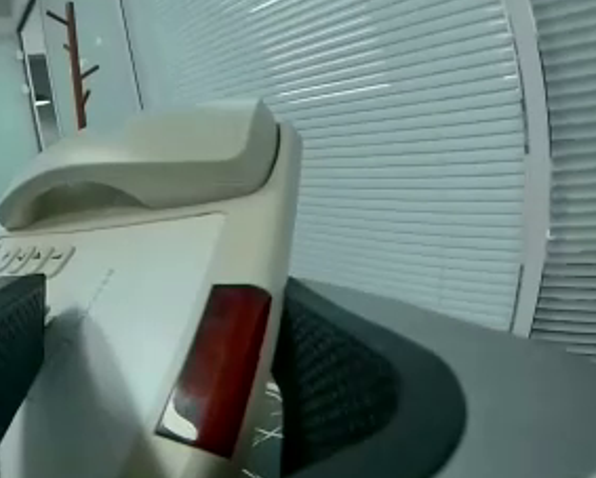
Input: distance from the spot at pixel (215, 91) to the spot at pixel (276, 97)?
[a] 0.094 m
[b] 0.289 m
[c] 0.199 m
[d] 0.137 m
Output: c
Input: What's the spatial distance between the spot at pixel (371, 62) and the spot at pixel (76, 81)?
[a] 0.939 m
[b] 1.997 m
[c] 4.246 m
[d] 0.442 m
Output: a
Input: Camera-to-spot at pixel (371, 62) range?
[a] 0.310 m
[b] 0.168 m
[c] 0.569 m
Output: c
